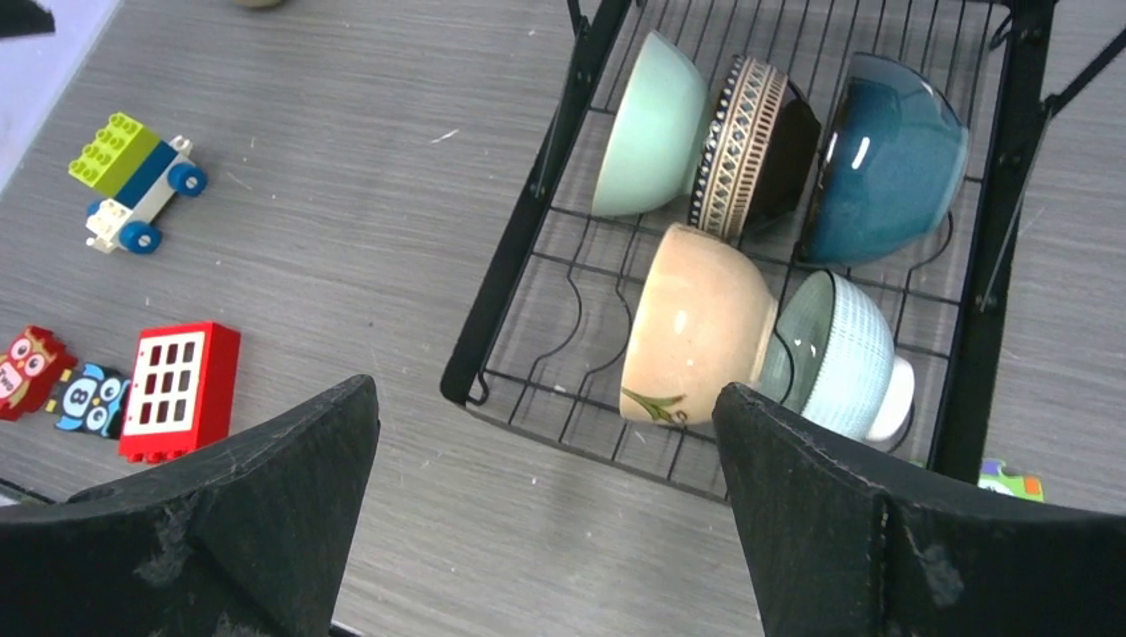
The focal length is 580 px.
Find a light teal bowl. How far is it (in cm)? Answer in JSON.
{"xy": [651, 159], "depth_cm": 33.4}
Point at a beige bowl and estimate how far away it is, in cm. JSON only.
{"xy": [709, 304], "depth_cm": 27.9}
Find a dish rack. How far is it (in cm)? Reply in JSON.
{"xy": [533, 368], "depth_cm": 38.9}
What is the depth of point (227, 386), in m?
0.440
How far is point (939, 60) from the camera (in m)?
0.428
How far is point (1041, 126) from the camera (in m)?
0.300
